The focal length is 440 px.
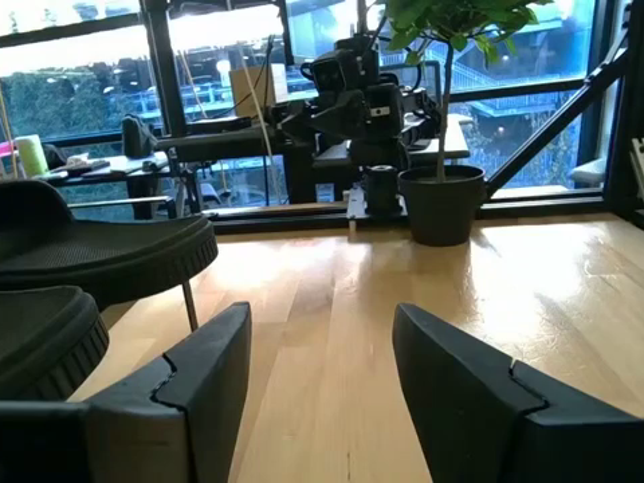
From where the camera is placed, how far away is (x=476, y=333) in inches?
17.03

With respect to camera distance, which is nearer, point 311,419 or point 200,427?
point 200,427

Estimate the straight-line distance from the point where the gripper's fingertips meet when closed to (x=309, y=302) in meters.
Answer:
0.411

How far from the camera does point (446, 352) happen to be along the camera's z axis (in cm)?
7.9

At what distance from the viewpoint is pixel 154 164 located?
7.089ft

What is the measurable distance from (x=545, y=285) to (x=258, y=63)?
1095 mm

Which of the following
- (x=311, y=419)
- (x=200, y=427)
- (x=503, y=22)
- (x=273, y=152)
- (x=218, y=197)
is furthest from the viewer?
(x=218, y=197)

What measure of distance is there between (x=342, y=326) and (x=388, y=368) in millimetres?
84

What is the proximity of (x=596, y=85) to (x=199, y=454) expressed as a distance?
2.571 feet

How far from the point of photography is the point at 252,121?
1.194m

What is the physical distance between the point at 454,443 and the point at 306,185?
105.8 cm

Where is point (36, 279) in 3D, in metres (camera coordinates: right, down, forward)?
(-0.141, 0.019, 0.202)

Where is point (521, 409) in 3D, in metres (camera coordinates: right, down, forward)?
(0.027, 0.023, 0.060)

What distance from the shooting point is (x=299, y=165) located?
1.102 meters

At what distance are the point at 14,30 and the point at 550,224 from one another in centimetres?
379.2

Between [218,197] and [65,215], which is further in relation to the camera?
[218,197]

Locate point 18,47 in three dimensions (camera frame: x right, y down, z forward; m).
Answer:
(-2.253, -1.440, 3.021)

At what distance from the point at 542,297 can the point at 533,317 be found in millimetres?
49

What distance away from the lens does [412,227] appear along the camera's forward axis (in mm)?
684

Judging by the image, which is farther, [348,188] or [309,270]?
[348,188]

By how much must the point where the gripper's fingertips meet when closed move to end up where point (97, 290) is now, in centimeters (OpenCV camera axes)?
(-11.0, 0.3, 9.1)

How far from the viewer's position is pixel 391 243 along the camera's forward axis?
26.74 inches

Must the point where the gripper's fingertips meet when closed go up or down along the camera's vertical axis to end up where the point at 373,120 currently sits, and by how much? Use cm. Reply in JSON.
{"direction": "up", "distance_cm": 18.0}

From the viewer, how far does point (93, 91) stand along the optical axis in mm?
3123

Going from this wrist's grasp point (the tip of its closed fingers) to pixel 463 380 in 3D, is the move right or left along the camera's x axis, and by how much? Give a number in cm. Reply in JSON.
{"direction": "right", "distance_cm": 2.3}

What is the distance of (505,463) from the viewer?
0.063 meters

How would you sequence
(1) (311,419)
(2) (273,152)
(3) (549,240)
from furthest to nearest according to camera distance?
1. (2) (273,152)
2. (3) (549,240)
3. (1) (311,419)
